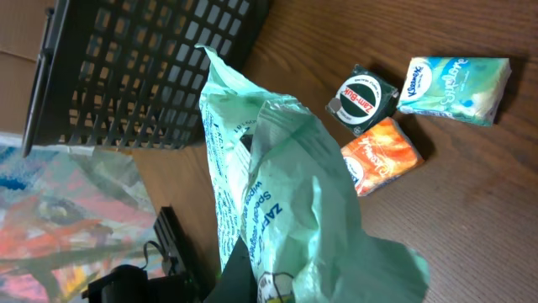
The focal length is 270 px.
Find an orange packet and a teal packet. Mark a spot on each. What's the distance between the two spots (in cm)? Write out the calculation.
Orange packet: at (382, 155), depth ≈ 26.6 cm
Teal packet: at (455, 85), depth ≈ 22.8 cm
Offset in the image plane ≈ 7.5 cm
Depth offset = 26.6 - 22.8 = 3.8 cm
Total distance = sqrt(offset in the image plane^2 + depth offset^2) = sqrt(7.5^2 + 3.8^2) = 8.4 cm
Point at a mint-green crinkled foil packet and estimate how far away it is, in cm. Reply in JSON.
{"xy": [288, 209], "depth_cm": 6.2}
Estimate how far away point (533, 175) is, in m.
0.209
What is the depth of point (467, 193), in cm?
23.6
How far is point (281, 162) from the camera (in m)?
0.068
